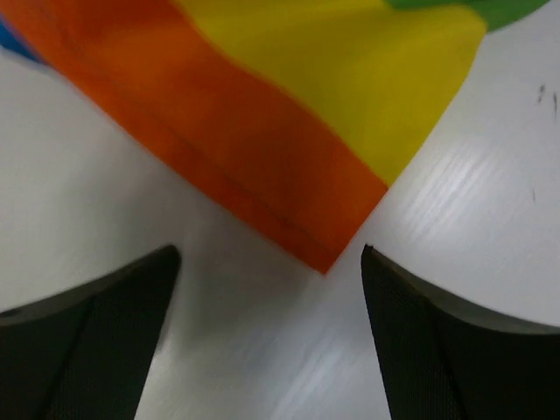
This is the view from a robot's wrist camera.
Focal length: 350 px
Q1. whats closer to the camera point <117, 101> or point <274, 248>
A1. Point <117, 101>

Q2. Need depth of point <479, 114> from the camera.
A2. 186 mm

Q3. Let me check the distance from point <55, 290> to point <479, 114>.
A3. 225 mm

Q4. Give the depth of point <392, 25> relative to the camera.
A4. 136 mm

Q5. Checking: how far is point <77, 223> from my camera right now?
A5. 144 mm

Q6. I'd like to know the distance between point <117, 101> and point <77, 223>.
A6. 56 mm

Q7. If I drew a straight line from point <274, 248> to point <392, 25>, how long would it be?
A7. 106 mm

Q8. What depth would a depth sensor at the camera report for point <251, 372>?
A8. 159 mm

